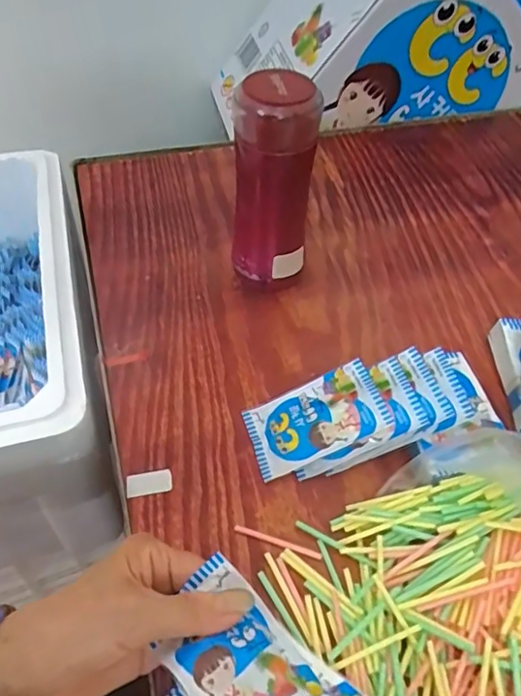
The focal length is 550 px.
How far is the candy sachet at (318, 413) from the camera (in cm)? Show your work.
Opposite edges: (253, 449), (379, 393)
Real span ≈ 10.5 cm
Span in pixels = √((379 - 253)² + (449 - 393)²) = 138 px
Distance from the camera = focal length · real span / span in pixels = 550 · 10.5 / 138 = 41.8 cm
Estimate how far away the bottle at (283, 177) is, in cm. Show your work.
Opposite edges: (276, 69), (276, 281)
Real span ≈ 18.3 cm
Span in pixels = 281 - 69 = 212 px
Distance from the camera = focal length · real span / span in pixels = 550 · 18.3 / 212 = 47.5 cm
